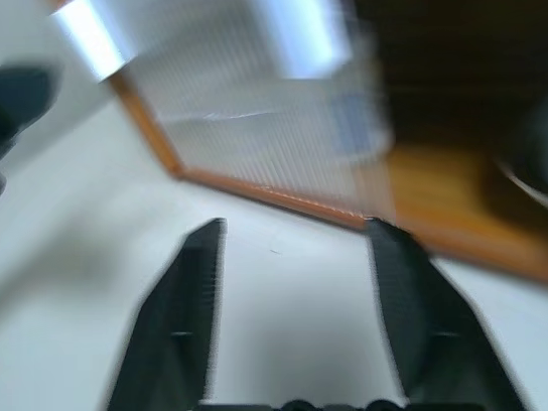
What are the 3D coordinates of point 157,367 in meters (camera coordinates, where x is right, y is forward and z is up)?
(-0.019, 0.064, -0.027)

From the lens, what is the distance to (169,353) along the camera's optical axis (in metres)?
0.07

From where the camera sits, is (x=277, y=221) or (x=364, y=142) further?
(x=277, y=221)

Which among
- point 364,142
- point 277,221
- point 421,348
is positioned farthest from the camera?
point 277,221

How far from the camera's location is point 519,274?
0.714ft

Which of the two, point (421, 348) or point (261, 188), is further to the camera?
point (261, 188)

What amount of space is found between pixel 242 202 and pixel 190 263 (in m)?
0.27

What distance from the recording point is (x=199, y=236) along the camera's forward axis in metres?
0.10

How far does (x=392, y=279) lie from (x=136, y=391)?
5.7 centimetres

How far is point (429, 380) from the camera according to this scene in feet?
0.25

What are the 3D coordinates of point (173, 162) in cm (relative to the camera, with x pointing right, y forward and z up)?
(-10.0, 39.3, 4.3)

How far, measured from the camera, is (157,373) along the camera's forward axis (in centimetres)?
6.3

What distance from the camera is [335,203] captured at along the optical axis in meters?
0.28

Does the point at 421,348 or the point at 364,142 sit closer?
the point at 421,348

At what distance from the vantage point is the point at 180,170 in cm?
40.2

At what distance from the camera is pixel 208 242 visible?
95mm

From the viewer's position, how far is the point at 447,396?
0.240 feet

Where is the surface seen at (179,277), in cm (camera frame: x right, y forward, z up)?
(-2.0, 8.1, -1.5)

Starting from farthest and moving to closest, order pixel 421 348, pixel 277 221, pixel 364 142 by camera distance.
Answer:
1. pixel 277 221
2. pixel 364 142
3. pixel 421 348

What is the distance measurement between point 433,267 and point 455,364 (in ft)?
0.07
